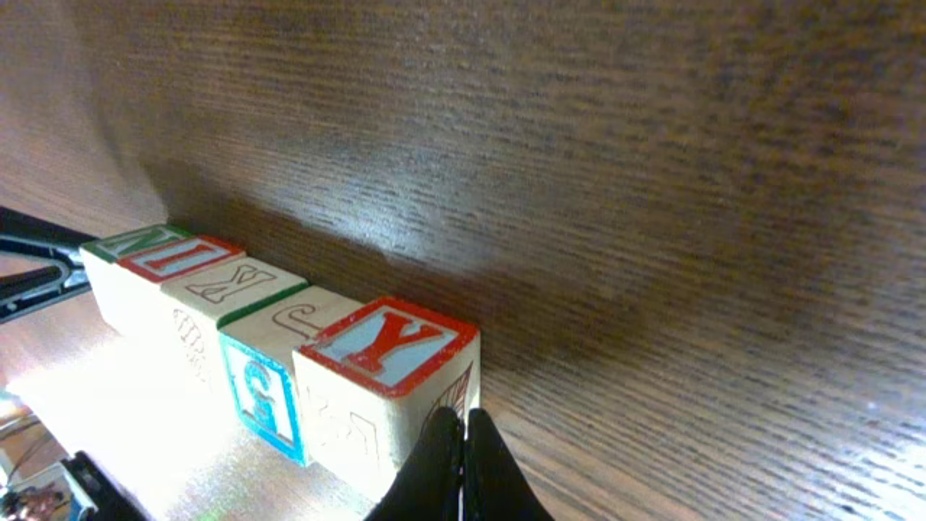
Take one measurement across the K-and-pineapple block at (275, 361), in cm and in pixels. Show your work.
Physical span ≈ 3.8 cm
Endpoints: (252, 430), (300, 291)
Span in pixels = √((300 - 252)² + (430 - 291)²) = 147 px
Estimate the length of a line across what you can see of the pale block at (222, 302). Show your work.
Physical span ≈ 3.5 cm
Endpoints: (186, 359), (252, 257)
Span in pixels = √((252 - 186)² + (359 - 257)²) = 121 px
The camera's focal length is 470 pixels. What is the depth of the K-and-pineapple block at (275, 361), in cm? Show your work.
Depth = focal length · physical span / span in pixels = 470 · 3.8 / 147 = 12.1 cm
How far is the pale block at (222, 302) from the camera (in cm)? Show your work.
Depth = focal length · physical span / span in pixels = 470 · 3.5 / 121 = 13.6 cm
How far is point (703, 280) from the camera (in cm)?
7.5
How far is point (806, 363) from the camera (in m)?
0.070
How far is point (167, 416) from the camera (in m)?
0.277
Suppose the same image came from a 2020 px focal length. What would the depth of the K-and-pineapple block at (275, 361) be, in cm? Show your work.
Depth = focal length · physical span / span in pixels = 2020 · 3.8 / 147 = 52.2 cm
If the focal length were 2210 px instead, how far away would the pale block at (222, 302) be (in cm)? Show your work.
Depth = focal length · physical span / span in pixels = 2210 · 3.5 / 121 = 63.9 cm
